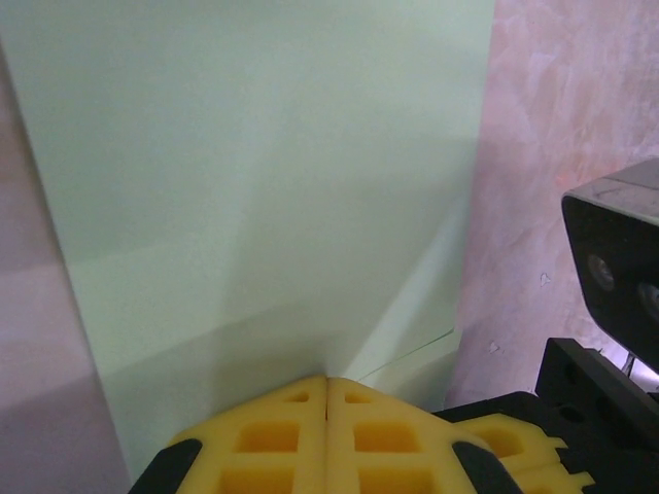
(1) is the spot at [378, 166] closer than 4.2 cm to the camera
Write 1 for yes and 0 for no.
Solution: 0
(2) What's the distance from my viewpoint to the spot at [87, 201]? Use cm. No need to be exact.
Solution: 5 cm
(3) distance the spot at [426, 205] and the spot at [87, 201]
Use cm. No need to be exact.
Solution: 8 cm
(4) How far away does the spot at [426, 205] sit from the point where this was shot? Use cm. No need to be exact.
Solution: 11 cm
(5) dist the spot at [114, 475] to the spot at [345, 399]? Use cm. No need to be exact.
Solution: 4 cm
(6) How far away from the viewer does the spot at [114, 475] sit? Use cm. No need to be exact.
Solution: 6 cm
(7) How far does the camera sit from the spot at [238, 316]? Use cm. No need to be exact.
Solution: 7 cm
